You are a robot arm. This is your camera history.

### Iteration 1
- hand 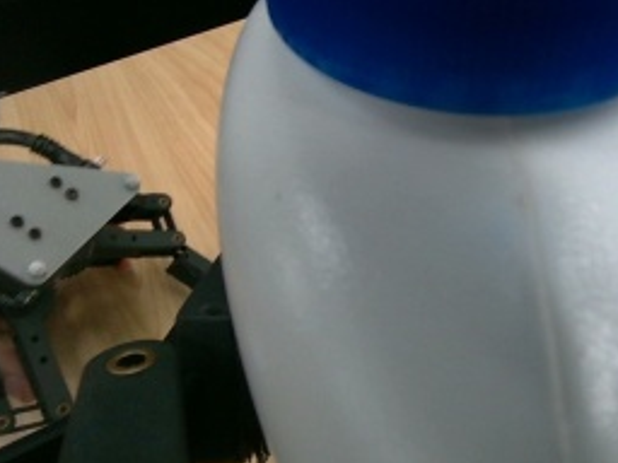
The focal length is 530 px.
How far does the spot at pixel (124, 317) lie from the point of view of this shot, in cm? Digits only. 32.6
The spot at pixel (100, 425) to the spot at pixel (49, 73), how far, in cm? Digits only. 134.9
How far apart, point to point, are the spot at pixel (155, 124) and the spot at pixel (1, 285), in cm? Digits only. 23.1
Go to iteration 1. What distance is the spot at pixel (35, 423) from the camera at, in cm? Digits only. 24.4

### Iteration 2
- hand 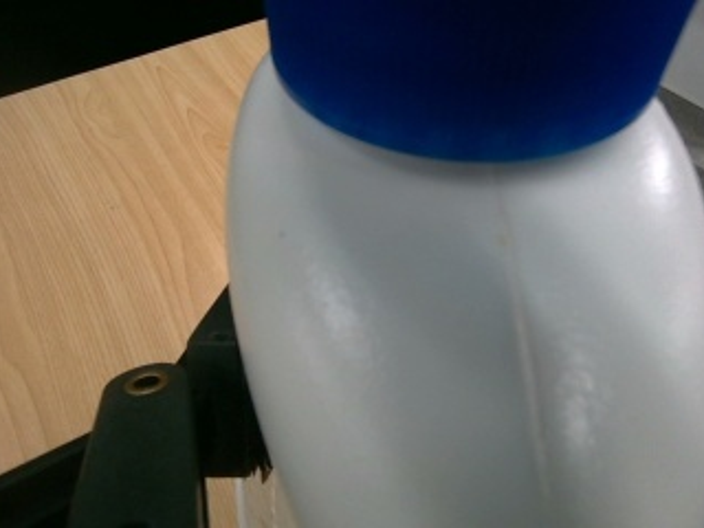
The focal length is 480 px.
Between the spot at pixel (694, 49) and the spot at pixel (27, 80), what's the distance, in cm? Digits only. 166.2
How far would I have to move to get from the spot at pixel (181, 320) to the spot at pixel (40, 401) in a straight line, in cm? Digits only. 7.9
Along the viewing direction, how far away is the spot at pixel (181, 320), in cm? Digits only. 28.2
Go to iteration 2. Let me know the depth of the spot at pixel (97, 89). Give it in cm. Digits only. 42.3
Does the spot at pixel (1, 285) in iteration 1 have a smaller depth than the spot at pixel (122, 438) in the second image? no
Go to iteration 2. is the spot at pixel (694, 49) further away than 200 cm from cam no
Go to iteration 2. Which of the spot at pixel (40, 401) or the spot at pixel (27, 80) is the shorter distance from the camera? spot at pixel (40, 401)
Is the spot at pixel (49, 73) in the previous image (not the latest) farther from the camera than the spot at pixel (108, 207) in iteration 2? yes
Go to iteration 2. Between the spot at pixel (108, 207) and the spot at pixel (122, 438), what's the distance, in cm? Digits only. 31.4
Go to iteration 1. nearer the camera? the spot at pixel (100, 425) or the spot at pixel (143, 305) spot at pixel (100, 425)
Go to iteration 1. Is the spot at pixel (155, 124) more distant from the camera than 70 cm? no
